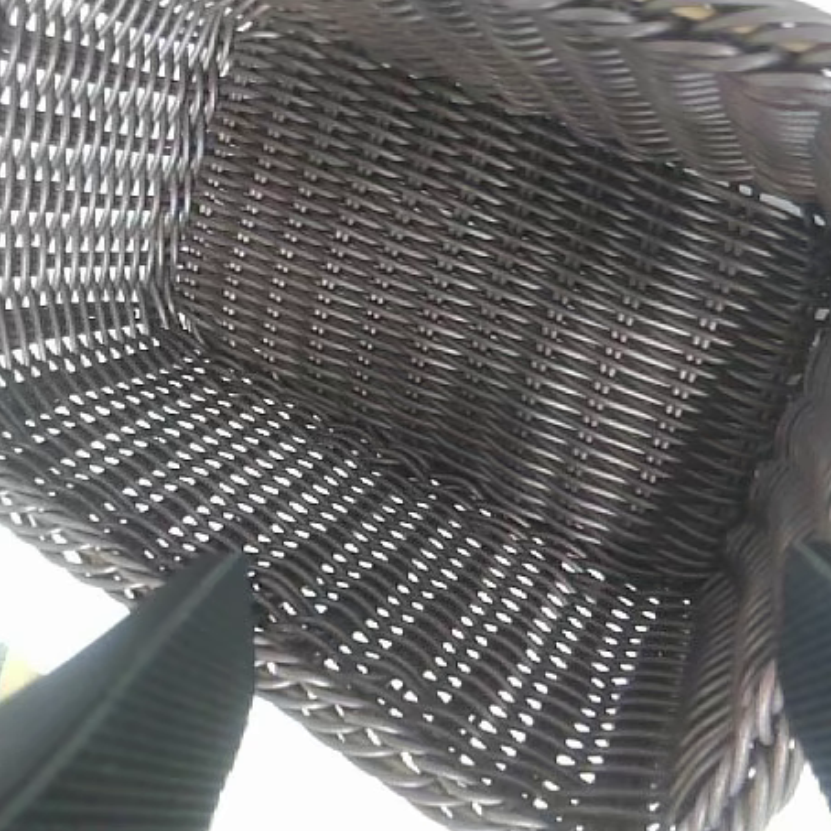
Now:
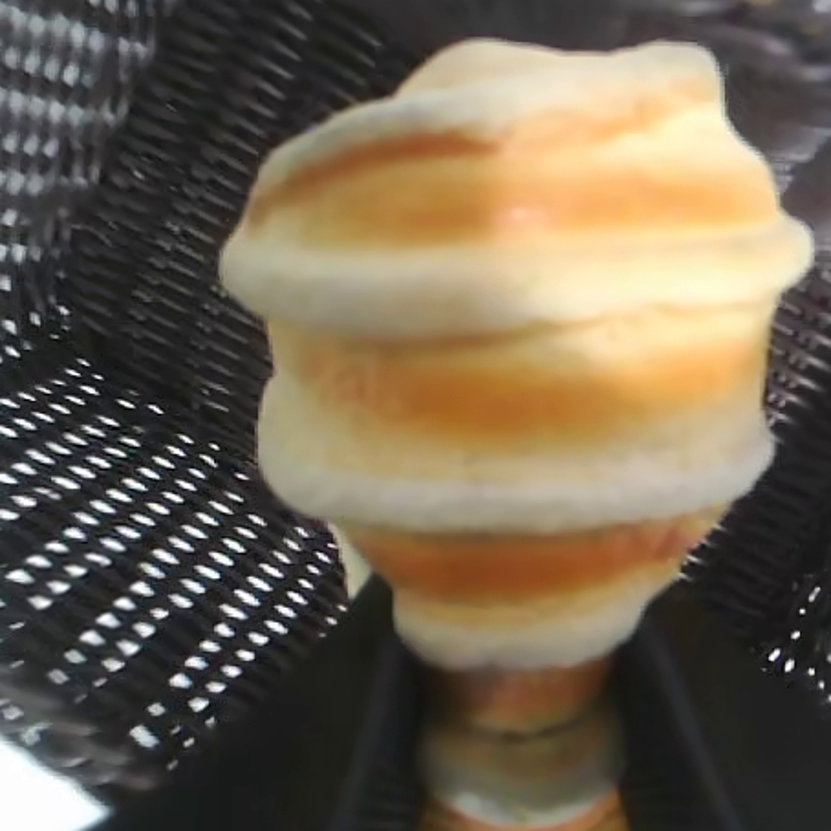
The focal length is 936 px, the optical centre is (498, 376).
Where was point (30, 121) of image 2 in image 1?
[133, 172]
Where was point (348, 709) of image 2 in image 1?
on the gripper
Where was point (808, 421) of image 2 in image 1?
[745, 317]
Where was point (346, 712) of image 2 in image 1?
on the gripper
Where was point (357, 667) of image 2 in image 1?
on the gripper
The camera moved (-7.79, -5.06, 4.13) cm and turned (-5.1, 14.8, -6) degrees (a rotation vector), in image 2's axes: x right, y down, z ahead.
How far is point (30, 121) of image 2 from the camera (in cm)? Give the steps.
Same point in image 1: (133, 172)
Lens distortion: small
Without the rotation = (133, 172) rotated by (5.1, -14.8, 6) degrees = (-166, -15)
Parallax in x = -166 − 30 = -196 px
Pixels from centre = -166 − 498 = -664 px
Depth = (focal length × move right − pixels from centre × move ahead) ÷ parallax = (936 × (-7.79) − (-664) × 4.13) ÷ (-196) = (-7291.44 − (-2742.32)) ÷ (-196) = -4549.12 ÷ (-196) = 23.2 cm
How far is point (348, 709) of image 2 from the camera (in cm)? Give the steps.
Same point in image 1: it moves with the camera, so can't triangulate
Depth by eye ≈ 8.3 cm
